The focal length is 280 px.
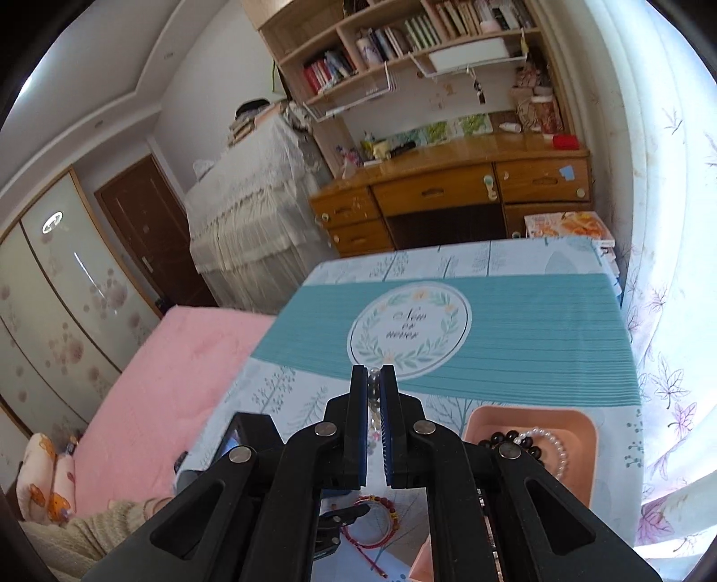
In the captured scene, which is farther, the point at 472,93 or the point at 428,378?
the point at 472,93

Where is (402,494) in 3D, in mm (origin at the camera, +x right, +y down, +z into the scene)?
(33, 194, 236)

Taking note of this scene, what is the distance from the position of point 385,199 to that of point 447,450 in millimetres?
1091

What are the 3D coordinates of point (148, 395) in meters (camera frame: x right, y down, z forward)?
(-1.028, 0.407, 0.911)

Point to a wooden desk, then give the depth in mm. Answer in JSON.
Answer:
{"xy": [448, 193], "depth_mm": 901}

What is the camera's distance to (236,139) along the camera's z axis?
4.409 feet

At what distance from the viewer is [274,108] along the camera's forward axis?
110.4 centimetres

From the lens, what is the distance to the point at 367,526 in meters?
0.22

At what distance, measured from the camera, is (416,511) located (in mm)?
216

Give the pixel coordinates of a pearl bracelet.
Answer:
[558, 447]

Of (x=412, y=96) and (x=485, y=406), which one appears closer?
(x=485, y=406)

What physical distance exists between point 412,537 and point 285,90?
161.6 cm

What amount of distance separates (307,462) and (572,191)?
3.268ft

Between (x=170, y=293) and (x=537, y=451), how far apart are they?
3539 millimetres

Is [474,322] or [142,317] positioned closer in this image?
[474,322]

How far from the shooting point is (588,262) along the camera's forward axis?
350 millimetres

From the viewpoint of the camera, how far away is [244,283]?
1.79 metres

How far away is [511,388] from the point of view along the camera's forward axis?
277 millimetres

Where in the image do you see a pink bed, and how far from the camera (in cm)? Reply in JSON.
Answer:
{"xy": [157, 381], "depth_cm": 96.1}

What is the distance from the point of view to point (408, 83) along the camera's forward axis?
3.434 feet
